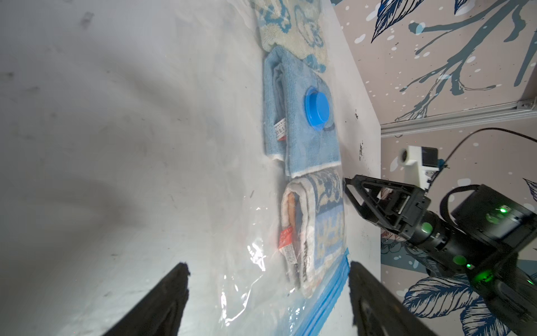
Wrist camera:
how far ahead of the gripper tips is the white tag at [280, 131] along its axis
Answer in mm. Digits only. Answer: 147
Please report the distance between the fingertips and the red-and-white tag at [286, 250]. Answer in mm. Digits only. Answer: 139
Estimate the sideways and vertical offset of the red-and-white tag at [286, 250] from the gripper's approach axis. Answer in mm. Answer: 23 to the right, 99 down
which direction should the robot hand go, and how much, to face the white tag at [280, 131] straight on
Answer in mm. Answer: 15 to the right, 21 up
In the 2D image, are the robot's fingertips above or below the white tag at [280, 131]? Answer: below
